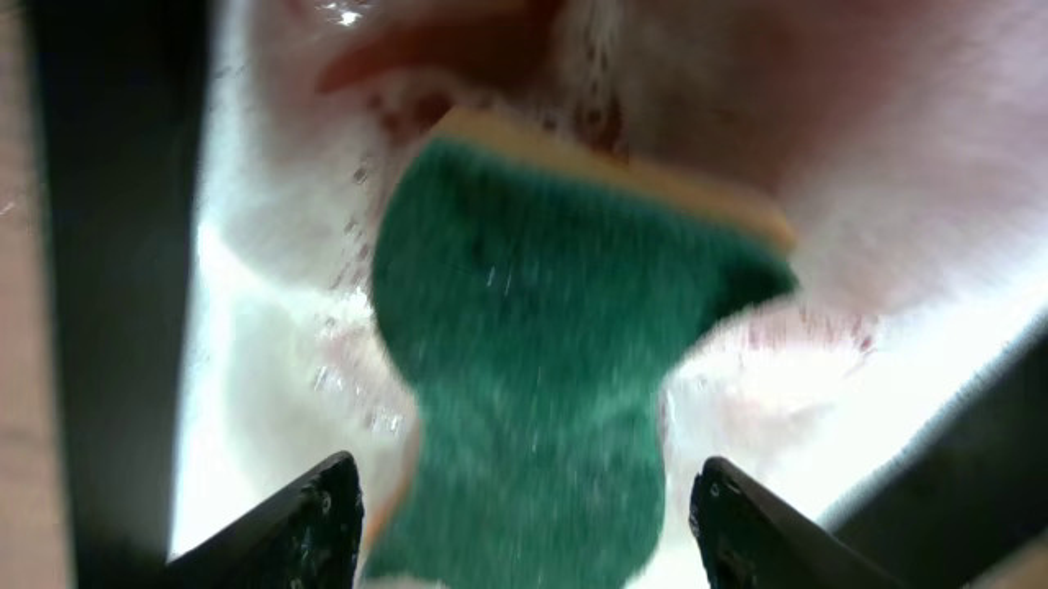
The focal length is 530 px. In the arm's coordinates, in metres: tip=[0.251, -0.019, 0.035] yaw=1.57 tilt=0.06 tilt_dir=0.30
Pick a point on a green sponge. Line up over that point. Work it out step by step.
Green sponge: pixel (541, 342)
Spot straight below the gripper: (520, 389)
Error right in the picture ≈ 0.005 m
Error up in the picture ≈ 0.012 m
Picture right, in the arm's axes = (cos(yaw), sin(yaw)) = (cos(1.57), sin(1.57)) = (0.001, 1.000)
Picture up, in the arm's axes = (-sin(yaw), cos(yaw)) = (-1.000, 0.001)
Move = error right · picture right + error up · picture up = 0.005 · (0.001, 1.000) + 0.012 · (-1.000, 0.001) = (-0.012, 0.005) m
Target = tip + move = (0.251, -0.019) + (-0.012, 0.005) = (0.239, -0.014) m
Length of the move = √((-0.012)² + 0.005²) = 0.013 m
Lined up to begin with (within 0.02 m)? 0.013 < 0.02, so yes
